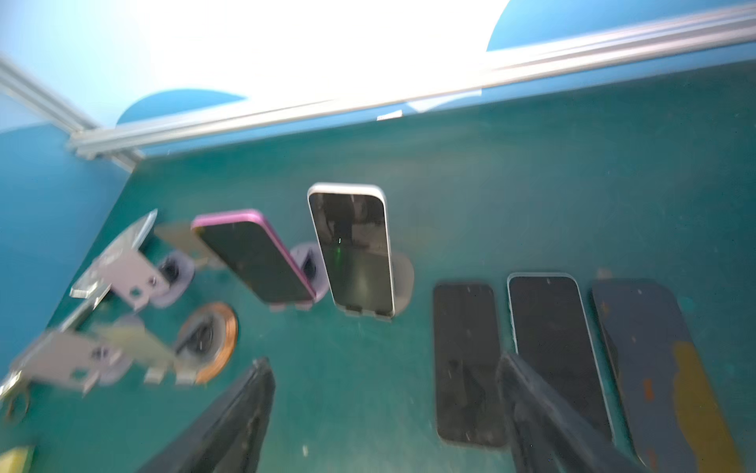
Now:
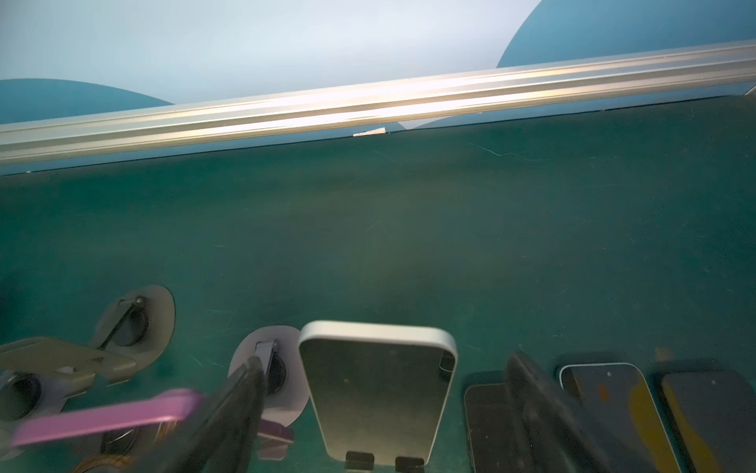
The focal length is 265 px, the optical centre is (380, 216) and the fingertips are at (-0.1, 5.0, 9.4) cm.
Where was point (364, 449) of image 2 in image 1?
[355, 303]
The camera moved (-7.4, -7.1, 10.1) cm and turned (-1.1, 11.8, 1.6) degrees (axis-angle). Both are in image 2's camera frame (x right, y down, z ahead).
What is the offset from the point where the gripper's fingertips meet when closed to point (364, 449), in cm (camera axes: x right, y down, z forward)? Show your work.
Match in image 1: (355, 303)
Lens distortion: small
With the camera's turn undone = (355, 303) rotated by (1.1, -11.8, -1.6) degrees = (301, 302)
Shift in y = 302 - 449 = -147 px
Pixels from centre = 302 - 216 = 86 px
Depth = (focal length * move down - pixels from centre * move ahead) / shift = (265 * (-7.1) - 86 * 10.1) / (-147) = (-1881.5 - 868.6) / (-147) = -2750.1 / (-147) = 18.7 cm
Right of the camera ~ -1.1 cm
Down from the camera ~ 15.4 cm
From the fingertips = (right, down, depth) - fingertips = (-1.1, 15.4, 18.7) - (-0.1, 5.0, 9.4) = (-1.0, 10.4, 9.3) cm
Between the fingers? no
